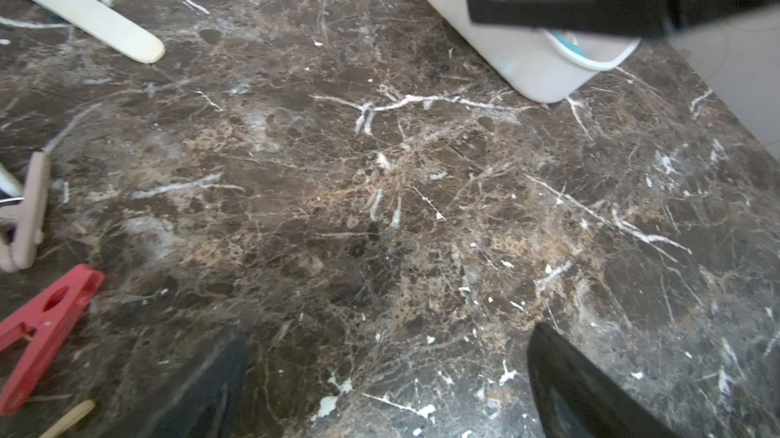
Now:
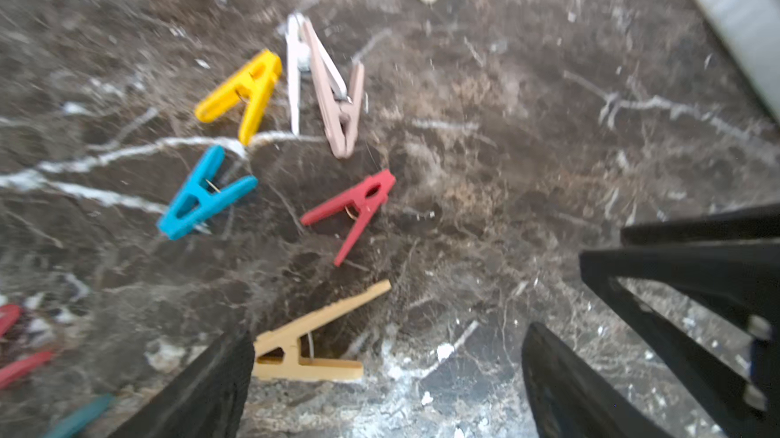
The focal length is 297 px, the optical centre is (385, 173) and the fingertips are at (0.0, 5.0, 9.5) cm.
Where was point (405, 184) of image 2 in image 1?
[125, 269]
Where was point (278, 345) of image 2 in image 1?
out of view
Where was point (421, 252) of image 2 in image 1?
[151, 341]
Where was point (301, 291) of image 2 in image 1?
out of view
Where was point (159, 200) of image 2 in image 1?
out of view
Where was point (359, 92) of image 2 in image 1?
[34, 187]
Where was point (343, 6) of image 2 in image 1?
[28, 92]
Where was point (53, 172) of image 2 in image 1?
out of view
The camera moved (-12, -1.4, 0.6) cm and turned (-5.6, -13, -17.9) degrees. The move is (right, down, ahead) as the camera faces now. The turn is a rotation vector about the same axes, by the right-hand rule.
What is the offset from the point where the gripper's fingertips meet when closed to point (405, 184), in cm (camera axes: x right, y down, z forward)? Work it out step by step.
Same point in image 1: (125, 269)
Lens distortion: small
Without the rotation = (125, 269) rotated by (5.6, 13, 17.9) degrees = (218, 166)
Shift in x = 218 - 405 = -187 px
Pixels from centre = 218 - 385 = -167 px
Depth = (focal length · move right - pixels from centre · move ahead) / shift = (297 · (-12) - (-167) · 0.6) / (-187) = (-3564 - (-100.2)) / (-187) = -3463.8 / (-187) = 18.5 cm
Right of the camera = (x - centre x) · depth / focal length = (405 - 385) · 18.5 / 297 = 1.2 cm
Down from the camera = (y - centre y) · depth / focal length = (184 - 173) · 18.5 / 297 = 0.7 cm
Offset = (right, down, depth) - fingertips = (1.2, 0.7, 18.5) - (0.0, 5.0, 9.5) = (1.2, -4.3, 9.0) cm
Between the fingers? no
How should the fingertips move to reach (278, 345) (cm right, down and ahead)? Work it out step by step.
Same point in image 1: out of view, so can't triangulate
Depth ≈ 13.8 cm
Right of the camera ≈ -5.0 cm
Down from the camera ≈ 7.5 cm
Offset = (right, down, depth) - fingertips = (-5.0, 7.5, 13.8) - (0.0, 5.0, 9.5) = (-5.0, 2.5, 4.3) cm
Between the fingers? no
